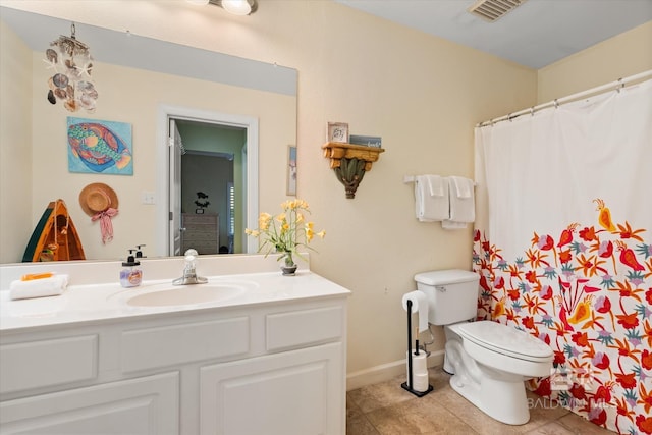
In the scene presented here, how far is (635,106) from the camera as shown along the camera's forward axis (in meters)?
1.47

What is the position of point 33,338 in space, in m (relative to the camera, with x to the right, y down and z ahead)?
(-0.82, 0.34, 0.83)

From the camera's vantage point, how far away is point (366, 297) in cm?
191

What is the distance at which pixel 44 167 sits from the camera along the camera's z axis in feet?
4.00

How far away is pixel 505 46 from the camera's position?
7.17 feet

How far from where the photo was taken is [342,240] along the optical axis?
1824mm

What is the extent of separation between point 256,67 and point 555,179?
1.86 metres

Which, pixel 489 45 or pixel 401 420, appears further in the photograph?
pixel 489 45

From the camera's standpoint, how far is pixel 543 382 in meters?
1.84

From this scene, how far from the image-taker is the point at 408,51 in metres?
2.01

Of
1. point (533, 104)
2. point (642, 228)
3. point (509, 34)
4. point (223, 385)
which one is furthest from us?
point (533, 104)

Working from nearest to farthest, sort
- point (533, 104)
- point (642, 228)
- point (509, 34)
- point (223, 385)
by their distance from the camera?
point (223, 385) < point (642, 228) < point (509, 34) < point (533, 104)

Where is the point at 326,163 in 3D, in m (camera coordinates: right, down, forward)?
(0.00, -0.32, 1.77)

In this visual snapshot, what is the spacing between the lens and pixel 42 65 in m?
1.22

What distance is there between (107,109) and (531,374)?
7.71ft

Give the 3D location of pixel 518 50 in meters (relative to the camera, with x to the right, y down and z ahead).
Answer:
(1.45, -1.26, 2.23)

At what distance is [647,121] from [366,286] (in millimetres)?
1652

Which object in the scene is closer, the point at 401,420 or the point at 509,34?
the point at 401,420

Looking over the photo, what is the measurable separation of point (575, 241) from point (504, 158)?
0.69 metres

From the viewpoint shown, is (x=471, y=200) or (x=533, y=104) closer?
(x=471, y=200)

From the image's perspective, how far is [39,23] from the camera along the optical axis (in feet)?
4.01

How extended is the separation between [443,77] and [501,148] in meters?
0.65

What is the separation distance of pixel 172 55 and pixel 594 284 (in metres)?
2.47
